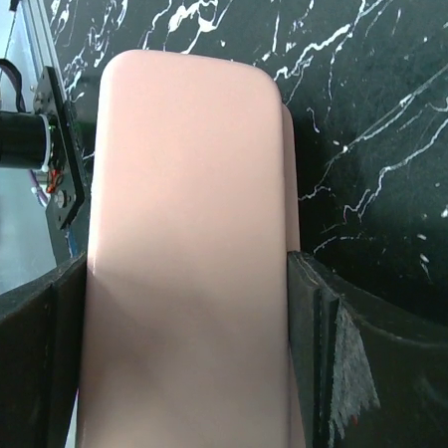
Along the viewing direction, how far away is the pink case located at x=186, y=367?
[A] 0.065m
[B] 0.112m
[B] 0.112m
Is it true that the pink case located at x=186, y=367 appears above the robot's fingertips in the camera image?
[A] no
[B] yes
[A] no
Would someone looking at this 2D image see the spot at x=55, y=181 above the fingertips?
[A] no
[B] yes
[B] yes
